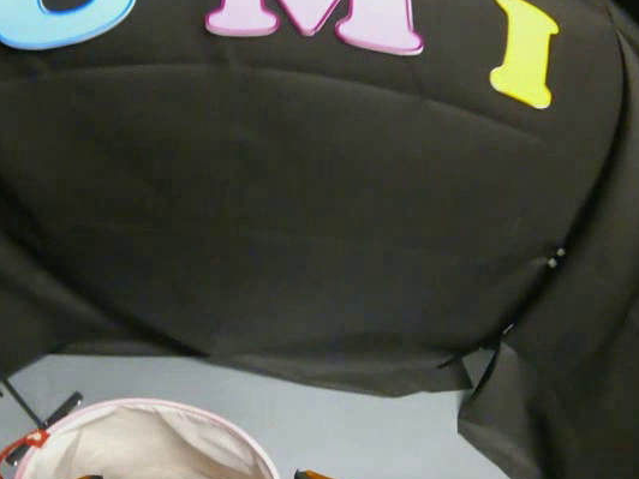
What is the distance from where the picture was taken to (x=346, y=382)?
3.608ft

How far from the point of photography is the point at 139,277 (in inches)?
30.62

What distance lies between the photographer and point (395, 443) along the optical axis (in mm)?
1015

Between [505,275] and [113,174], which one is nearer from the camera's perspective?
[113,174]

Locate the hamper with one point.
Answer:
(131,448)

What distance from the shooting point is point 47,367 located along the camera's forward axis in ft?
3.222

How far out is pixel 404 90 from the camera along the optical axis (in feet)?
2.000

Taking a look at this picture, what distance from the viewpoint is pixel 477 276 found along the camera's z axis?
0.894 metres

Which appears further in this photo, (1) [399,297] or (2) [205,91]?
(1) [399,297]

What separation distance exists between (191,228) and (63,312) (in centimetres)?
51.7

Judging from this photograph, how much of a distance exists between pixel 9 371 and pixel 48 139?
1012 millimetres

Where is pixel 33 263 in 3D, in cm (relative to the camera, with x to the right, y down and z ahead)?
(-68.3, 3.8, 74.1)

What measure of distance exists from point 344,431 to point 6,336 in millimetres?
1116

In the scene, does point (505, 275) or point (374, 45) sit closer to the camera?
point (374, 45)

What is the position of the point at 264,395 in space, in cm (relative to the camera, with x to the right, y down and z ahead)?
(-14.8, 53.4, 106.9)

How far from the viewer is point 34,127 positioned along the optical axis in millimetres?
534

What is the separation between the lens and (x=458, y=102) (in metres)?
0.631

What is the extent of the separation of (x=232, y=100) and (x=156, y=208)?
0.277m
